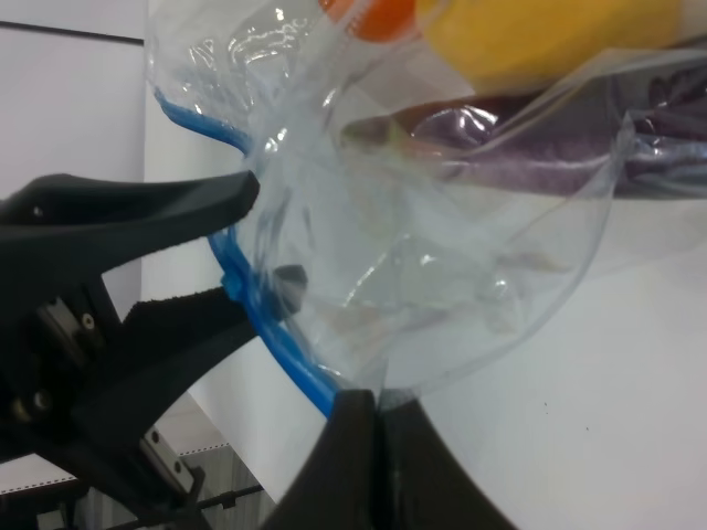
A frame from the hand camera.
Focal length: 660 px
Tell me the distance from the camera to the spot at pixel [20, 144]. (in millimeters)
721 mm
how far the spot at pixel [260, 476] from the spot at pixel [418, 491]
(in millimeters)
437 mm
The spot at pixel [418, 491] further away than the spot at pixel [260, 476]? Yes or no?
no
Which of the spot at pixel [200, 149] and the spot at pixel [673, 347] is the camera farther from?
the spot at pixel [200, 149]
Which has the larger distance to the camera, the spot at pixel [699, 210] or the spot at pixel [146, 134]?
the spot at pixel [146, 134]
